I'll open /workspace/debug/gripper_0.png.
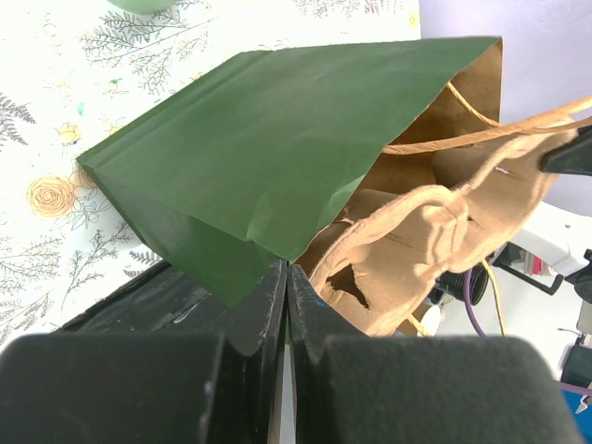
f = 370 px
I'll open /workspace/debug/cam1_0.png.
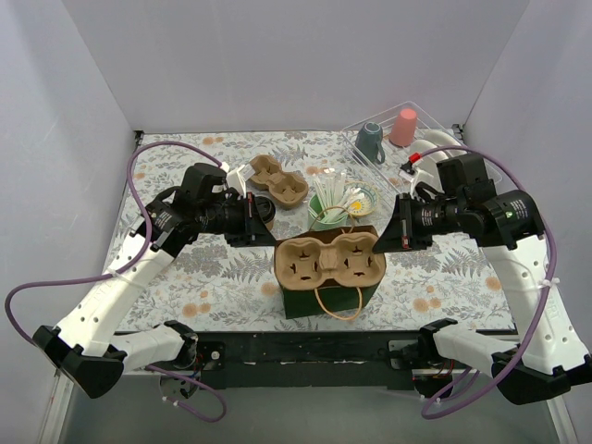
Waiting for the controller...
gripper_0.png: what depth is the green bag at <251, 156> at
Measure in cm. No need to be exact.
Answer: 21
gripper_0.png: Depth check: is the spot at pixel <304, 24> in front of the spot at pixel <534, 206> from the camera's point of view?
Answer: No
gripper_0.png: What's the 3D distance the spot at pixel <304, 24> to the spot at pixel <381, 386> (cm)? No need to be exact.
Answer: 51
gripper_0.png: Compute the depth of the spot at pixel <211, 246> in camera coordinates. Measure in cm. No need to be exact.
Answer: 19
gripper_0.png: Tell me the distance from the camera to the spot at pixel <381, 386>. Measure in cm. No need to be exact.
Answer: 3
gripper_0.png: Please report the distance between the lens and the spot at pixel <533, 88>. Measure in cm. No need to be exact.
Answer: 63
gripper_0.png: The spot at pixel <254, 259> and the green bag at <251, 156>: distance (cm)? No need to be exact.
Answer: 7
